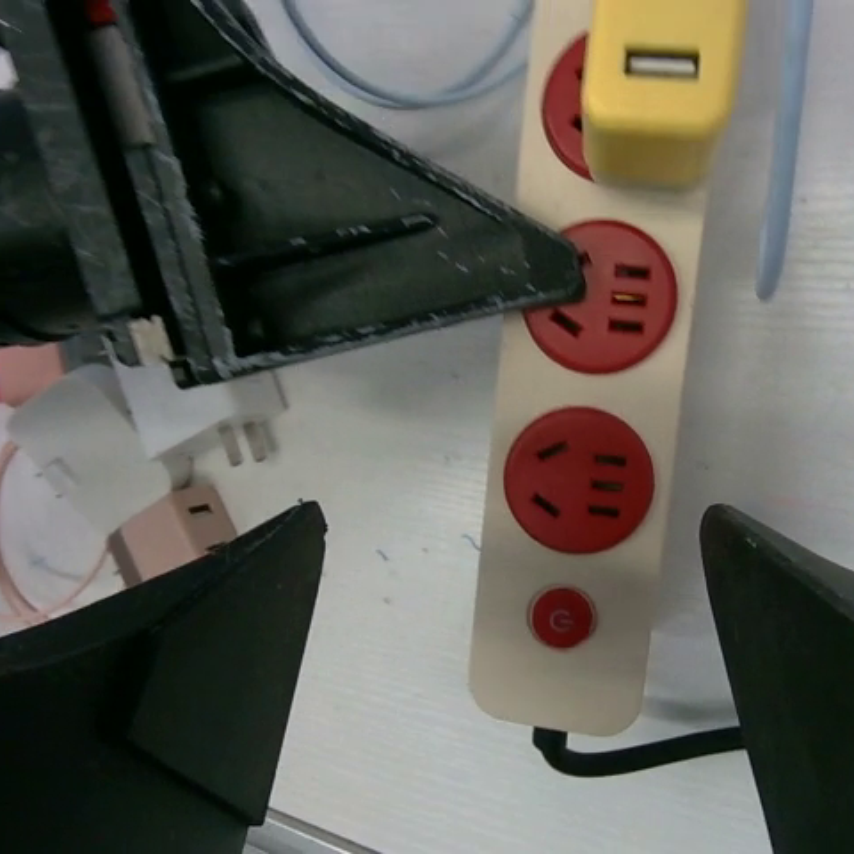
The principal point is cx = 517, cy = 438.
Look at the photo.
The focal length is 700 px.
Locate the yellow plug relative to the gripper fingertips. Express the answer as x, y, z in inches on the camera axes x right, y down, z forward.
(1.0, -3.1, -1.2)
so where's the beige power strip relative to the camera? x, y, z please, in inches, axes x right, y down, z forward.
(0.7, 0.1, 6.4)
